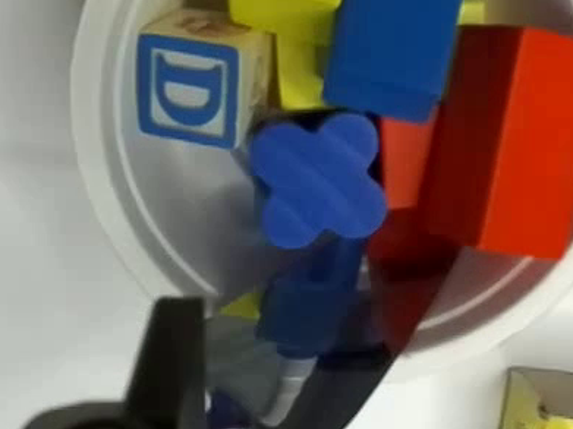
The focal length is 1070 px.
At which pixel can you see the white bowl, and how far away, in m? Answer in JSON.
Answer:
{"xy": [97, 88], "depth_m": 0.279}

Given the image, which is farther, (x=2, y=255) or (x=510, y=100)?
(x=2, y=255)

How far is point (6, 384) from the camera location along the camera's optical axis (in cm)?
36.4

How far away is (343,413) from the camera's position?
274 mm

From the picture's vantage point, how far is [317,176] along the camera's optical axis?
0.287 m

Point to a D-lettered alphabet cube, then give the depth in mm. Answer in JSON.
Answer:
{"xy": [201, 81], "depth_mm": 280}

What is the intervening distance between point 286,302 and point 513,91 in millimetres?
84

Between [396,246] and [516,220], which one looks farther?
[396,246]

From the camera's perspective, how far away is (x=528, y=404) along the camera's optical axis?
0.338 meters

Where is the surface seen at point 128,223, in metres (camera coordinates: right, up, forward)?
(-0.042, -0.002, 0.288)

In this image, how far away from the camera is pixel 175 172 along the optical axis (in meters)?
0.305

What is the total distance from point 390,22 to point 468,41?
33mm

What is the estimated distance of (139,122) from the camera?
0.290 meters

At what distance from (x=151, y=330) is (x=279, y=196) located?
0.477 feet

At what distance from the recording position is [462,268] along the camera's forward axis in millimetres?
307

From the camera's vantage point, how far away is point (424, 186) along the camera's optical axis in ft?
0.979

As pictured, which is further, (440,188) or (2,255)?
(2,255)

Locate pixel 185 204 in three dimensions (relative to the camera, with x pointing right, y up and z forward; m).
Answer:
(-0.029, 0.003, 0.306)

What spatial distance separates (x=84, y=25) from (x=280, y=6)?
0.168 feet
